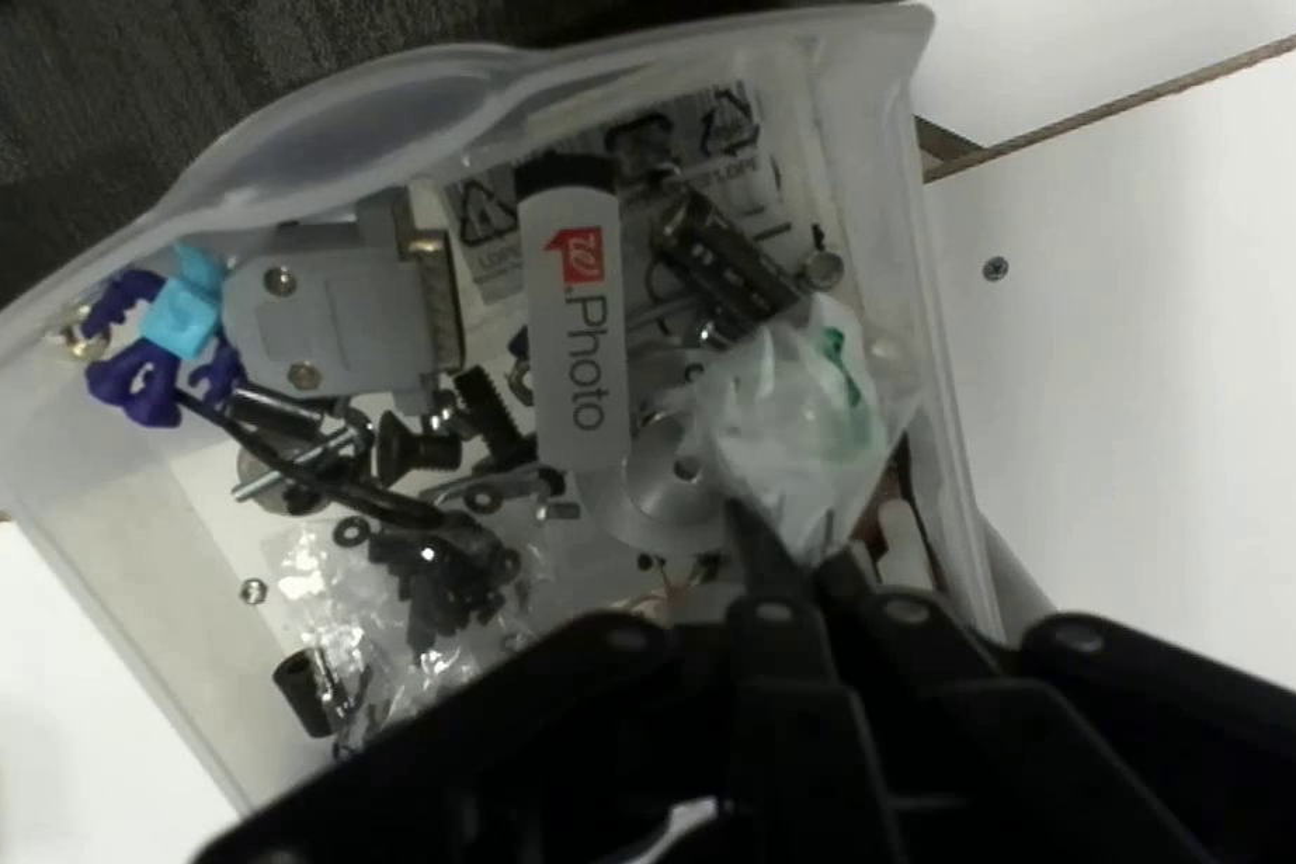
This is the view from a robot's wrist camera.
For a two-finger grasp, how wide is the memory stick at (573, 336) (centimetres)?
approximately 1.6 centimetres

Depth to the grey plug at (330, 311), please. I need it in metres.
approximately 0.175 metres

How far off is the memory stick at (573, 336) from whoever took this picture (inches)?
approximately 6.8 inches

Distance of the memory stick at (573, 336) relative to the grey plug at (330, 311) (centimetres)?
approximately 4.2 centimetres

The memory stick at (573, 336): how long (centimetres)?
approximately 5.3 centimetres

